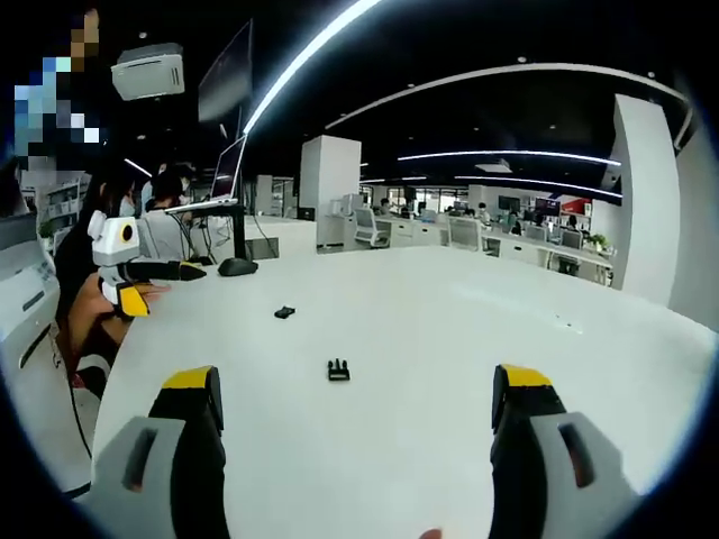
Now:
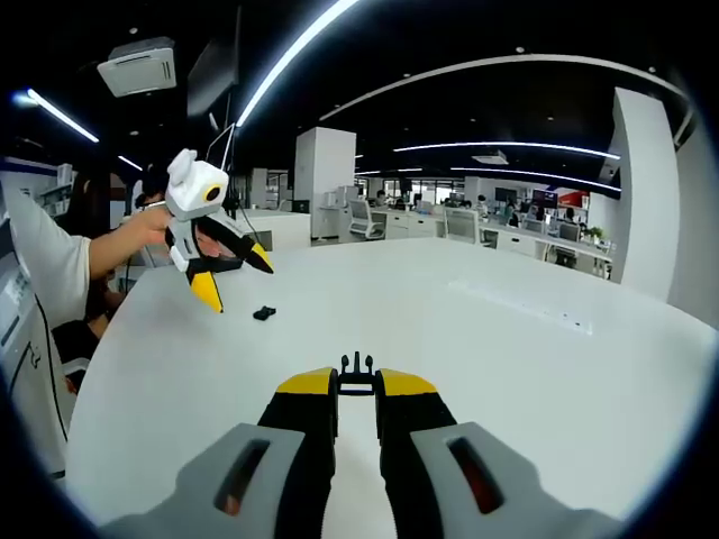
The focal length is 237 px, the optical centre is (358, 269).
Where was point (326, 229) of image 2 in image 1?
[331, 237]
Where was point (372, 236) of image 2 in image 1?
[377, 244]
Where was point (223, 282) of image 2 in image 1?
[239, 285]
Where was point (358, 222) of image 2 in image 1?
[363, 230]
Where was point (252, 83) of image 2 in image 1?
[259, 92]
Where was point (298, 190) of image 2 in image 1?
[303, 197]
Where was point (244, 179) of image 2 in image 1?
[249, 185]
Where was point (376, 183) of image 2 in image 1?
[381, 191]
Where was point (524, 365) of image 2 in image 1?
[519, 360]
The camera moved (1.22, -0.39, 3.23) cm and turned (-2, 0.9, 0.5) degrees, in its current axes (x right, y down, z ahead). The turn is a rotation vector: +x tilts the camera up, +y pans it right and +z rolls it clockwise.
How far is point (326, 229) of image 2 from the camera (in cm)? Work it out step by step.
In image 1: (331, 237)
Lens distortion: small
Corrected for the turn = (331, 237) rotated by (2, -0.9, -0.5) degrees = (327, 229)
Parallax in x = 327 - 326 = 1 px, too small to triangulate
Depth: about 480.8 cm
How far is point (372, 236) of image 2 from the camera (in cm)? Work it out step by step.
In image 1: (377, 244)
Lens distortion: small
Corrected for the turn = (377, 244) rotated by (2, -0.9, -0.5) degrees = (373, 235)
Parallax in x = 373 - 372 = 1 px, too small to triangulate
Depth: about 346.7 cm
